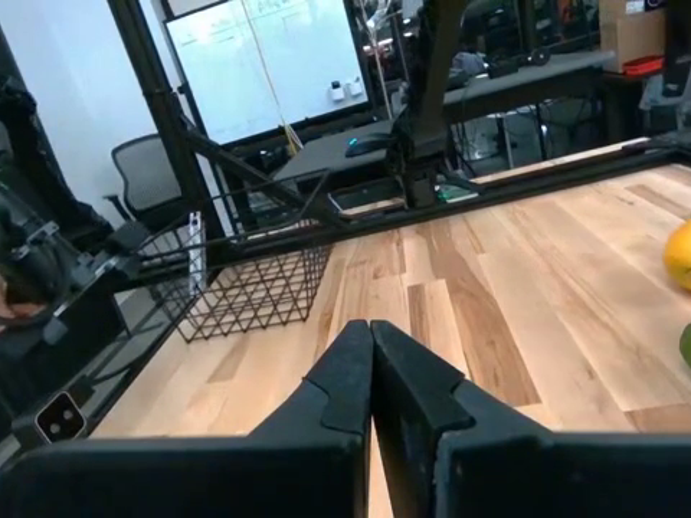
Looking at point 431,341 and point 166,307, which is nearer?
point 431,341

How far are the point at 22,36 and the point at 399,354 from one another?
12.269 ft

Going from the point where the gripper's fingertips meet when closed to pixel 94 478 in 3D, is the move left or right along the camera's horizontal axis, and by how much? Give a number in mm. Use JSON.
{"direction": "left", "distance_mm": 26}

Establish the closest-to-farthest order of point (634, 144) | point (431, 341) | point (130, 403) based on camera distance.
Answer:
point (431, 341)
point (130, 403)
point (634, 144)

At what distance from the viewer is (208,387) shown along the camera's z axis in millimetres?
463

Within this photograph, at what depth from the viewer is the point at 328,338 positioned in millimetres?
488

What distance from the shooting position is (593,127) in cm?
275.8

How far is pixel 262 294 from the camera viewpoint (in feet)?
2.132

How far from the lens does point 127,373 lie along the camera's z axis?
0.527 m

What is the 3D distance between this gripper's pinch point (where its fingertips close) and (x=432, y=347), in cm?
33.1

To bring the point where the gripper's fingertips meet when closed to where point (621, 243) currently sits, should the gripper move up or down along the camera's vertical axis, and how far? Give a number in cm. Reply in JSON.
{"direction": "up", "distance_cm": 3.5}

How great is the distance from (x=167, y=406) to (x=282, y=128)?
3.198 meters

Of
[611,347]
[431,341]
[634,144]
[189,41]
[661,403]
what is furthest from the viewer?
[189,41]

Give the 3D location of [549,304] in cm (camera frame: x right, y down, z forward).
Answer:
(19.0, 4.2, 44.0)

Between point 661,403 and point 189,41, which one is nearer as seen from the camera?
point 661,403

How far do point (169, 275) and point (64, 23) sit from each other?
3.245 metres

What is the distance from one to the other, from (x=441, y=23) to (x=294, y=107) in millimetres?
2973

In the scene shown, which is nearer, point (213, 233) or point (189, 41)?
point (213, 233)

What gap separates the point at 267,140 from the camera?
347.6cm

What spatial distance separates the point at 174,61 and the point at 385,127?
2.635m

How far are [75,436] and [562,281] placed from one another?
490mm

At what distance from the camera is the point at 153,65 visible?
693 millimetres

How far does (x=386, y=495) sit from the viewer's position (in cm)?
29.0

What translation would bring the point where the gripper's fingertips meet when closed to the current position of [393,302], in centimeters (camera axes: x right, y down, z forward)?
(4.7, 3.0, 41.6)

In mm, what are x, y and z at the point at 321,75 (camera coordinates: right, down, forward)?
(-169, -1290, 3268)

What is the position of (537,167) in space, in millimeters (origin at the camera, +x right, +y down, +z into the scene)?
(337, -161, 828)

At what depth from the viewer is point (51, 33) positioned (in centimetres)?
308.2
